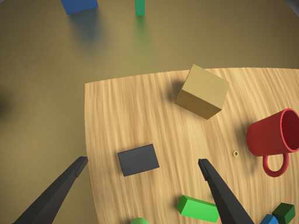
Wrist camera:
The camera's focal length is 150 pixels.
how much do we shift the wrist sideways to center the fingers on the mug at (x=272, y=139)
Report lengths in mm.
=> 182 millimetres right.
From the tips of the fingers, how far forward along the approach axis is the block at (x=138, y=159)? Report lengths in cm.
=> About 6 centimetres.
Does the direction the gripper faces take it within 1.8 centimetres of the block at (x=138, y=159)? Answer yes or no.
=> No.
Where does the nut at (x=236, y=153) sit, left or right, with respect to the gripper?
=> Right.
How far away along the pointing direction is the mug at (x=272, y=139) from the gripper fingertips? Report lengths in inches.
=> About 2 inches.
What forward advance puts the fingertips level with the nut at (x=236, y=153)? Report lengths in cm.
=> About 9 centimetres.
